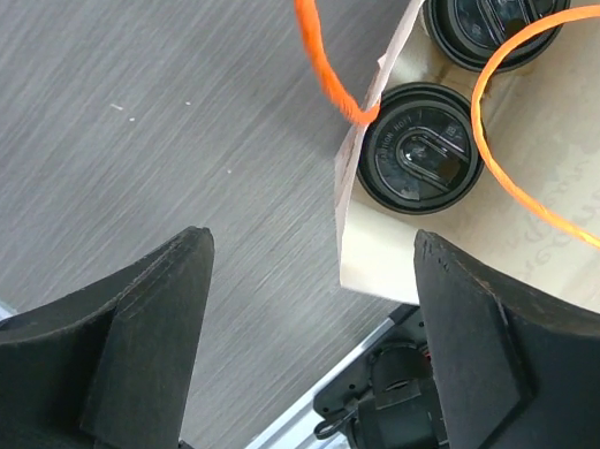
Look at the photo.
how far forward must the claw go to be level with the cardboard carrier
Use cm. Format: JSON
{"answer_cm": 12.2}
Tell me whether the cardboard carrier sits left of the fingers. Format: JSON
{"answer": false}
